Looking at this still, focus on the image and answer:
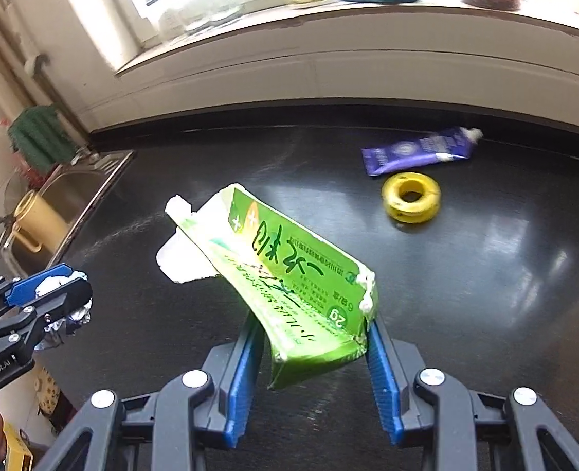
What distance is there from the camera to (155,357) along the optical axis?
0.31 m

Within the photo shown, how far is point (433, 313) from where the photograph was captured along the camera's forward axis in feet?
0.81

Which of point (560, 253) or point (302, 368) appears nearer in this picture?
point (302, 368)

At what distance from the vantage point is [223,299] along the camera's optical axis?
327 mm

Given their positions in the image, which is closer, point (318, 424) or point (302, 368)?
point (302, 368)

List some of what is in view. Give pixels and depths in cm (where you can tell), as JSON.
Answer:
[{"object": "torn green carton", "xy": [291, 274], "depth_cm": 13.0}, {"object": "purple tube", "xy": [420, 152], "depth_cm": 34.5}, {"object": "yellow ring", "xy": [409, 195]}]

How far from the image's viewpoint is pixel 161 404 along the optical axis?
2.62 inches

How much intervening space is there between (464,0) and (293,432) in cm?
47.1

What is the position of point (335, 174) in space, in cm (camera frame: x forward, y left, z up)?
(38.3, -5.6, 7.5)

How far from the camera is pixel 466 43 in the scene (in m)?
0.27

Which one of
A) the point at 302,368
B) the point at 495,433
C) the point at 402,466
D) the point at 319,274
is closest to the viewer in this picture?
the point at 495,433

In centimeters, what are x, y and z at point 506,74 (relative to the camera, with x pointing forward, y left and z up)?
(27.0, -24.9, 19.2)

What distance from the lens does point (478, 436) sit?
0.192ft

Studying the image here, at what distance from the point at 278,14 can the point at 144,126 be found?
42.6 centimetres

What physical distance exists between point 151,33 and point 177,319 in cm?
58.7

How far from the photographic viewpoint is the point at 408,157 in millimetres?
346

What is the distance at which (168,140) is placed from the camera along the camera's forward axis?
0.60m

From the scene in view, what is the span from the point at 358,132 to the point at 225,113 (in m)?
0.24
